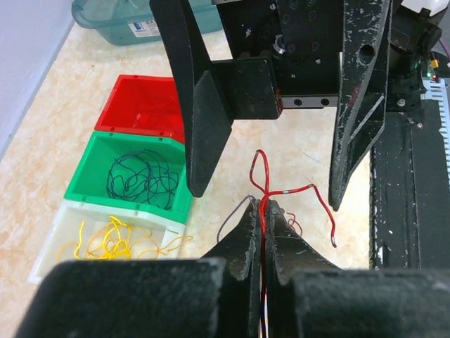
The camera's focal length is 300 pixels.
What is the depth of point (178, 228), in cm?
46.2
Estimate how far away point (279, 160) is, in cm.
53.2
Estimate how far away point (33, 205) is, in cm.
54.5
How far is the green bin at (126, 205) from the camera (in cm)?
47.8
